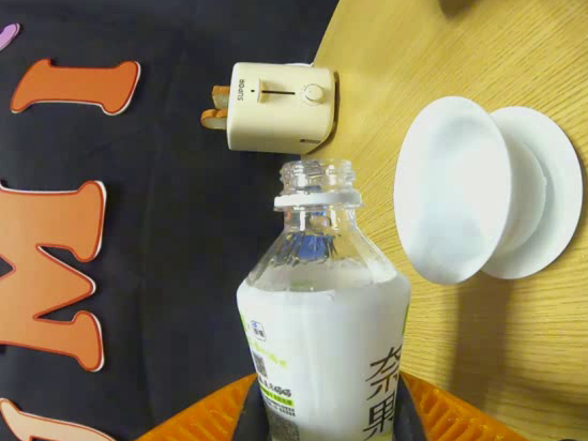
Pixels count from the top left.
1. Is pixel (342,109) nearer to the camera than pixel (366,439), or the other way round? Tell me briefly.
That would be pixel (366,439).
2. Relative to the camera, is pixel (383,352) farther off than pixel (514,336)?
No
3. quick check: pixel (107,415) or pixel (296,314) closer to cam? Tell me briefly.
Pixel (296,314) is nearer.
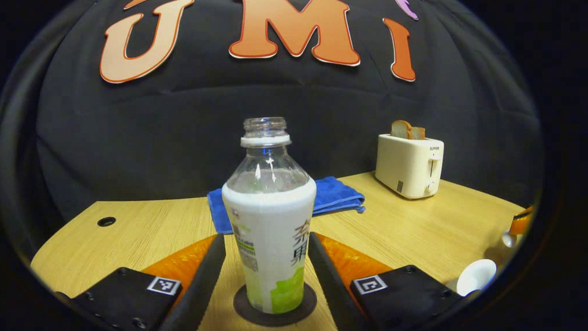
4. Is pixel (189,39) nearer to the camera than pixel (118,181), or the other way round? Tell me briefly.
That would be pixel (189,39).
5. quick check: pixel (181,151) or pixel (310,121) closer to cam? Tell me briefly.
Pixel (181,151) is nearer.
